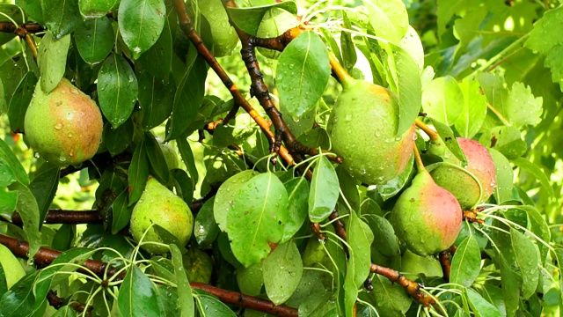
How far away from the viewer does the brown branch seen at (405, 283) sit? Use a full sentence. The camera depth at the brown branch seen at (405, 283) is 34.9 in.
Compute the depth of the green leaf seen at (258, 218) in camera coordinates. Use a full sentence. Relative to the camera, the green leaf seen at (258, 218) sits at a depth of 31.3 in.
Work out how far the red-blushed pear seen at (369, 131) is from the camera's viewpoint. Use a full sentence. In this image, the depth of the red-blushed pear seen at (369, 131) is roughly 32.0 in.
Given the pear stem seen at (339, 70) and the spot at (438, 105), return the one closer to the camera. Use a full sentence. Of the pear stem seen at (339, 70) and the spot at (438, 105), the camera is closer to the pear stem seen at (339, 70).
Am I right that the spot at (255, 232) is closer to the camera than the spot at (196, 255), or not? Yes
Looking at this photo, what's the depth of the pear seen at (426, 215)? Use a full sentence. Seen from the camera, the pear seen at (426, 215) lies at a depth of 35.0 in.
